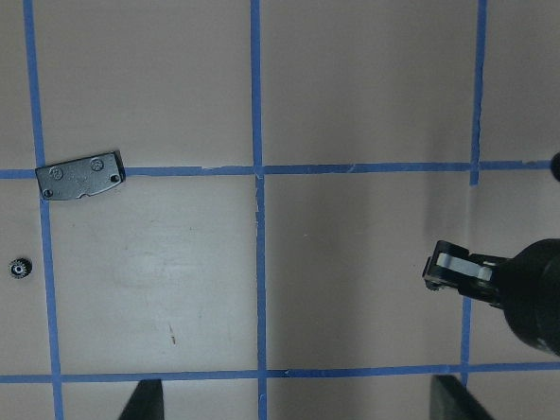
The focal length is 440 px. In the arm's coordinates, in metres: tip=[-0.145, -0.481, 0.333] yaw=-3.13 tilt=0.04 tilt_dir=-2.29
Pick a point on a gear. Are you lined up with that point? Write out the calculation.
Gear: at (21, 267)
Where the gripper would land: (265, 254)
Offset right in the picture: about -0.274 m
Offset up in the picture: about -0.008 m
Picture right, in the arm's axes = (cos(yaw), sin(yaw)) = (cos(-3.13), sin(-3.13)) = (-1.000, -0.012)
Picture up, in the arm's axes = (-sin(yaw), cos(yaw)) = (0.012, -1.000)
Move = offset right * picture right + offset up * picture up = -0.274 * (-1.000, -0.012) + (-0.008) * (0.012, -1.000) = (0.274, 0.011) m
Goal = tip + move = (-0.145, -0.481) + (0.274, 0.011) = (0.129, -0.470) m
Length of the move = sqrt(0.274^2 + 0.011^2) = 0.274 m
Lined up (within 0.02 m)? 0.274 >= 0.02, so no
